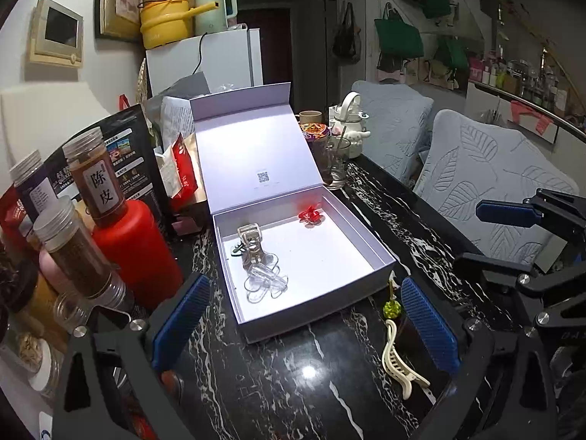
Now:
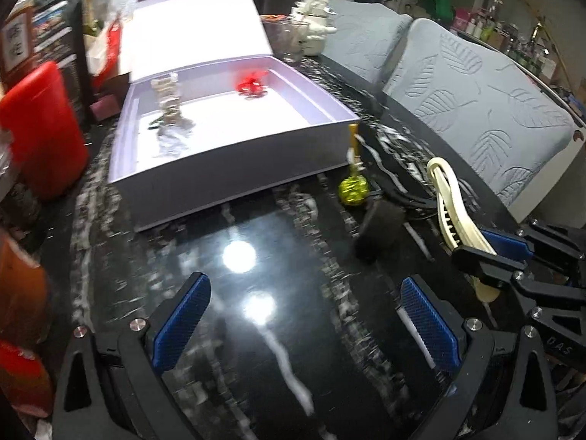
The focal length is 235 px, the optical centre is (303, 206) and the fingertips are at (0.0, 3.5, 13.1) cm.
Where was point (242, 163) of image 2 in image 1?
[321, 304]
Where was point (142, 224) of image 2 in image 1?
[250, 339]
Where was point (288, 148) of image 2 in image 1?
[350, 290]
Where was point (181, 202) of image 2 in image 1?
[280, 327]
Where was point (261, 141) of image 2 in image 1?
[334, 291]
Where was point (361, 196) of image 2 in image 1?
[396, 314]
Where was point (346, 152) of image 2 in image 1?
[387, 277]
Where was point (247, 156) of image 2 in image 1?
[325, 300]
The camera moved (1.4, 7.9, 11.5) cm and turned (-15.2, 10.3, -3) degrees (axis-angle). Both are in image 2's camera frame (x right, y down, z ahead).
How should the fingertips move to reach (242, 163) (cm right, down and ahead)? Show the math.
Same point in image 1: (321, 304)
Lens distortion: too large to triangulate
Depth by eye ≈ 17.9 cm
Right of the camera ≈ -4.8 cm
Down from the camera ≈ -3.3 cm
Offset = (right, down, depth) − fingertips = (-4.8, -3.3, 17.9) − (0.0, 3.5, 13.1) = (-4.8, -6.8, 4.8) cm
Between the fingers? no
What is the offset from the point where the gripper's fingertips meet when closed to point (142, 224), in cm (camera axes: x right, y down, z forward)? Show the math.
Same point in image 1: (250, 339)
Lens distortion: too large to triangulate
Depth by eye ≈ 16.4 cm
Right of the camera ≈ -13.6 cm
Down from the camera ≈ 1.6 cm
Offset = (right, down, depth) − fingertips = (-13.6, 1.6, 16.4) − (0.0, 3.5, 13.1) = (-13.6, -1.9, 3.3) cm
Between the fingers? no
